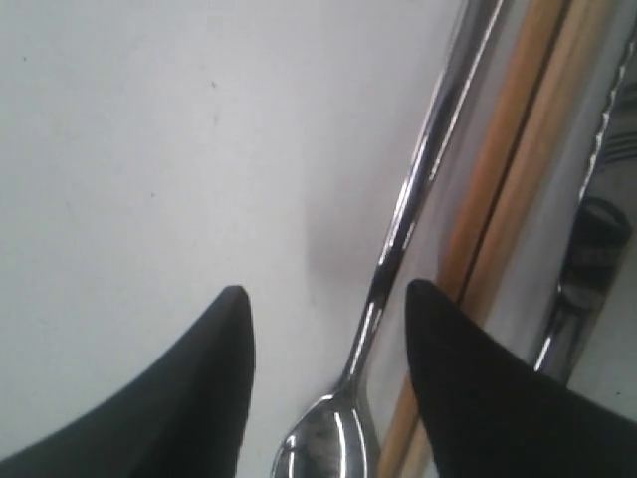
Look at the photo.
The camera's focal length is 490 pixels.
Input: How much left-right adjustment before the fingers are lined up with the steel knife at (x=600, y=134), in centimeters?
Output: Right: 6.3 centimeters
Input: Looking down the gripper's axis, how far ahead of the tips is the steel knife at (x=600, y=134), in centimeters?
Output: 1.1 centimeters
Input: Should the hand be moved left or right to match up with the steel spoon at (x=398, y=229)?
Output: Right
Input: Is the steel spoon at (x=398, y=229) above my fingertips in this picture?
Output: Yes
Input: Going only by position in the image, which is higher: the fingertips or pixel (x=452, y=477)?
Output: The fingertips
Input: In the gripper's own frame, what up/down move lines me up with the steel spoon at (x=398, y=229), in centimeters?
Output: Up: 2.4 centimeters
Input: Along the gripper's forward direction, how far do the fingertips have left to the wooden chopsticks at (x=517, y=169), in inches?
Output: 0.7 inches
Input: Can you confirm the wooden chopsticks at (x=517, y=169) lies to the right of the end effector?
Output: Yes
